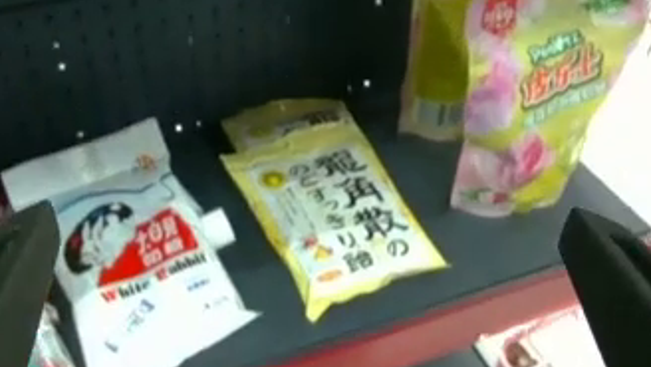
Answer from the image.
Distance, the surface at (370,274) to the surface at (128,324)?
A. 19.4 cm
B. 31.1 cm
A
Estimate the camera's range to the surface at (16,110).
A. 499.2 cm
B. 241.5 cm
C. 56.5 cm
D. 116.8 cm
C
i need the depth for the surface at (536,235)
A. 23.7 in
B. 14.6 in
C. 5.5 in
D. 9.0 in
A
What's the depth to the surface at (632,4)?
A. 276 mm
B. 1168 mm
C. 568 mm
C
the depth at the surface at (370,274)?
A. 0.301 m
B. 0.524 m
B
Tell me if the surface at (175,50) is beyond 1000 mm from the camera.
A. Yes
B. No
B
